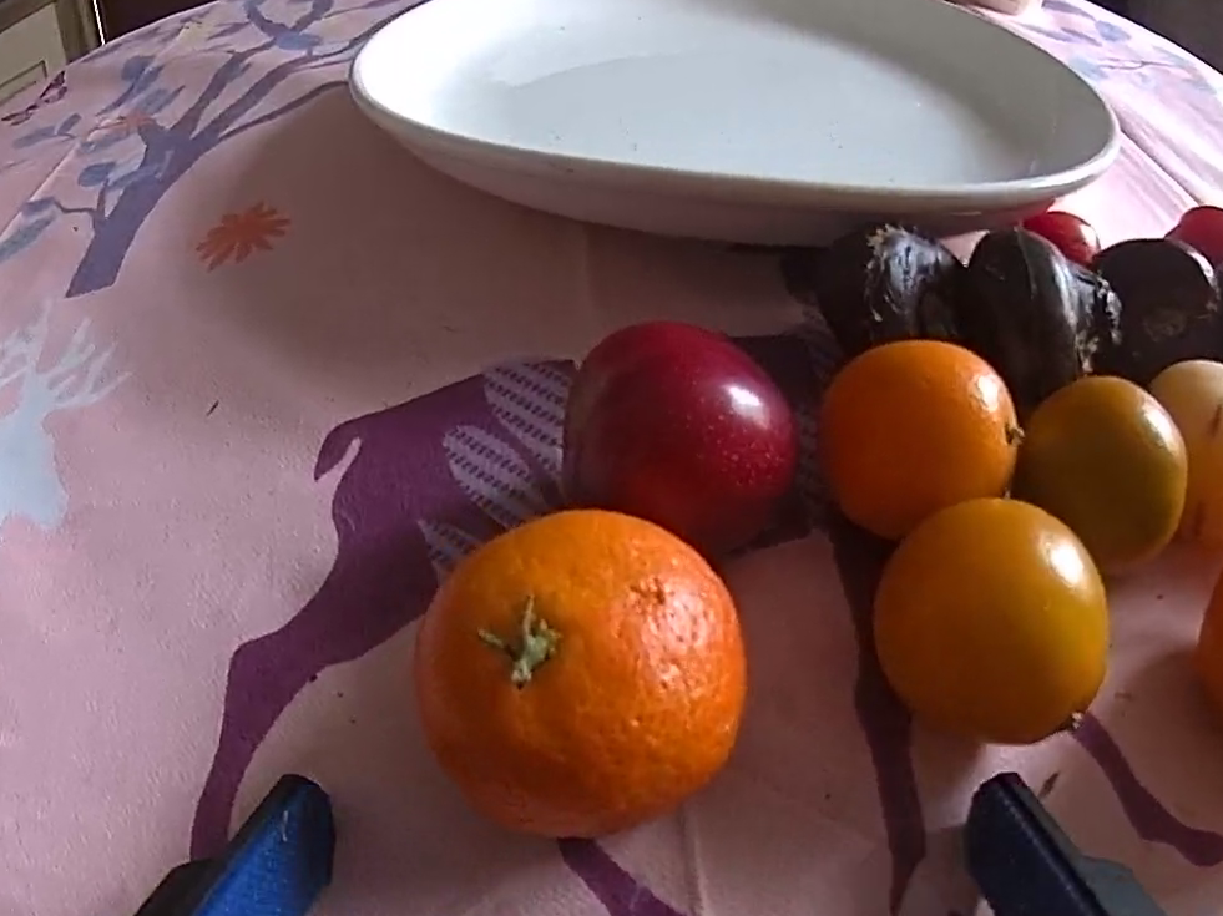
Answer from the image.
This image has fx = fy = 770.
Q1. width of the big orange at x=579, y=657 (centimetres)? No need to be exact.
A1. Maybe 4 centimetres.

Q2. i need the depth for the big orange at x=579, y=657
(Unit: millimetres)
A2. Around 88 millimetres.

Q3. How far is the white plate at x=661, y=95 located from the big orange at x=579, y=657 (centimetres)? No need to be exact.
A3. That's roughly 23 centimetres.

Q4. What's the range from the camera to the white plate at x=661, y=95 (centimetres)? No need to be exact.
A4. About 23 centimetres from the camera.

